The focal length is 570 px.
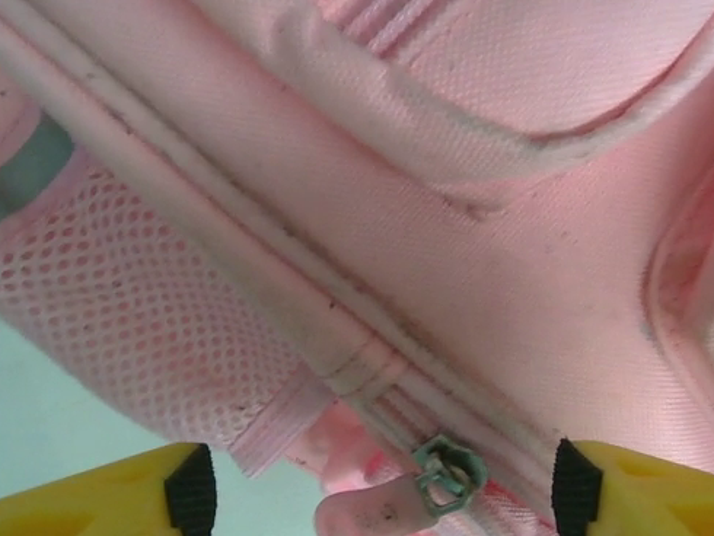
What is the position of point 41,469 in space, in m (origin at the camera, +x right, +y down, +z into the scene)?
(-0.102, 0.065, 0.189)

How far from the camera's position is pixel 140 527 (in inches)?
2.73

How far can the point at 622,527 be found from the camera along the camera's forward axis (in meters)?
0.069

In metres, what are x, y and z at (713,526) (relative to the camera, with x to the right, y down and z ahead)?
(0.045, 0.032, 0.070)

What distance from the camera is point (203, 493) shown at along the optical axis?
0.092 metres

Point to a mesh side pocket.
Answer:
[127,310]

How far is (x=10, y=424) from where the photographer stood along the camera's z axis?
0.614 feet

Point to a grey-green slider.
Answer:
(443,472)

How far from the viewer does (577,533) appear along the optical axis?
3.32 inches

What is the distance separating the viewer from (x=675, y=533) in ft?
0.203

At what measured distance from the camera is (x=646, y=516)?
6.5cm

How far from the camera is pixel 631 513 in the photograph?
67 mm
